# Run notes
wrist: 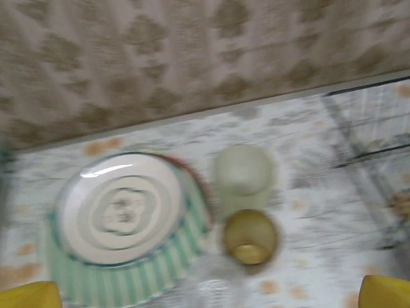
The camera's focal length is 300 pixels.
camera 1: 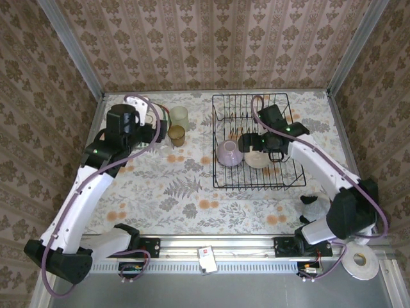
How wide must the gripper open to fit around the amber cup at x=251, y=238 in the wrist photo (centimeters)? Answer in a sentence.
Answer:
The amber cup at x=251, y=238 in the wrist photo has a width of 6.5 cm.
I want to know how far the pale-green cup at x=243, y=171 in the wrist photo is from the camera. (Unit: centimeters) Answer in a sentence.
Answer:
The z-distance from the camera to the pale-green cup at x=243, y=171 in the wrist photo is 37.0 cm.
